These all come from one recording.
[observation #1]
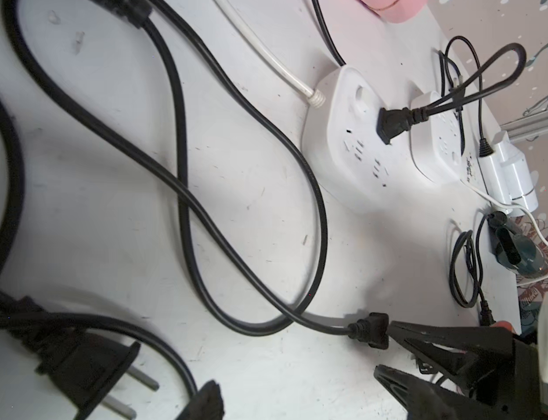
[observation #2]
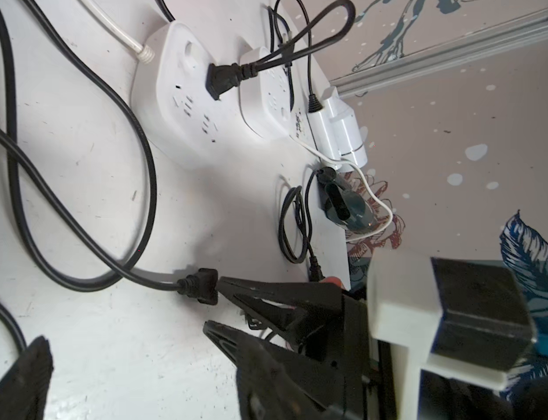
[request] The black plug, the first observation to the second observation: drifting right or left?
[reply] left
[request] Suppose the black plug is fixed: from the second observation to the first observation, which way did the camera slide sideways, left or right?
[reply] left
